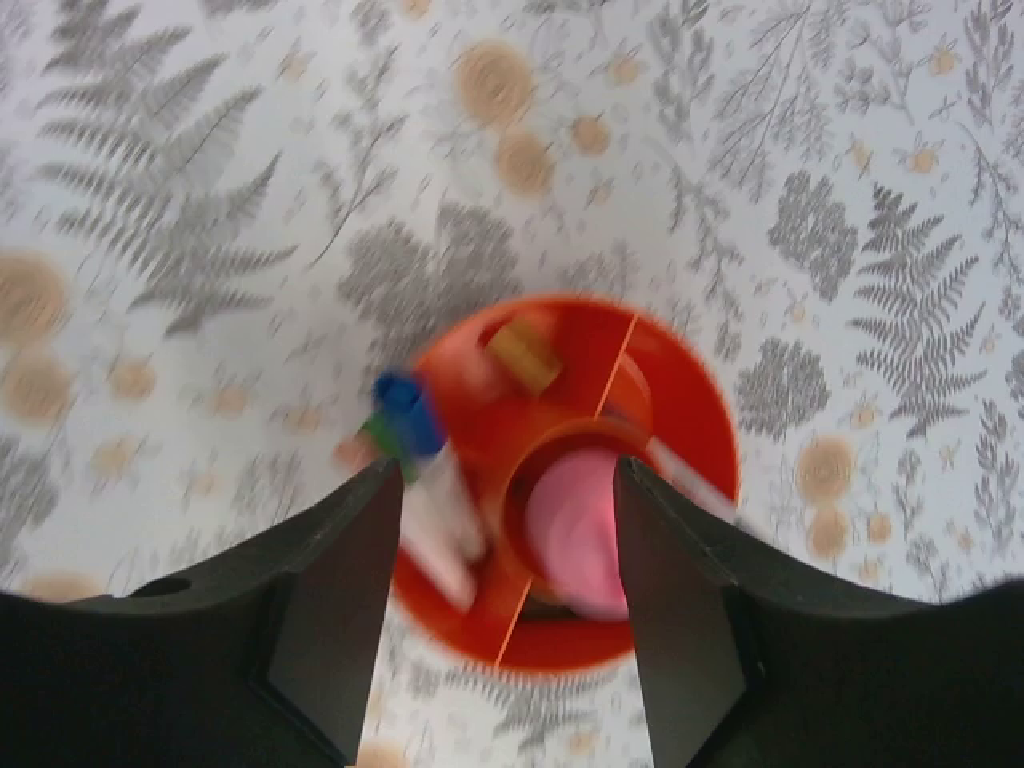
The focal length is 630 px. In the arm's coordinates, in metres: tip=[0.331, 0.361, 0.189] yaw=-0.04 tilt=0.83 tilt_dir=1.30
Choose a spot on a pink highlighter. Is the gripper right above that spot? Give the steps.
Pink highlighter: at (570, 508)
Going straight down, the gripper lands at: (429, 406)
Error right in the image: about 0.024 m
Error up in the image: about -0.015 m
Image right, in the arm's axes = (cos(yaw), sin(yaw)) = (cos(-0.04), sin(-0.04)) = (0.999, -0.040)
Image up, in the arm's axes = (-sin(yaw), cos(yaw)) = (0.040, 0.999)
Move = error right * image right + error up * image up = 0.024 * (0.999, -0.040) + (-0.015) * (0.040, 0.999) = (0.023, -0.016) m
Target = tip + move = (0.331, 0.361) + (0.023, -0.016) = (0.354, 0.345) m
Length of the move = sqrt(0.023^2 + (-0.016)^2) = 0.028 m
Lined up (within 0.02 m)? 0.028 >= 0.02, so no
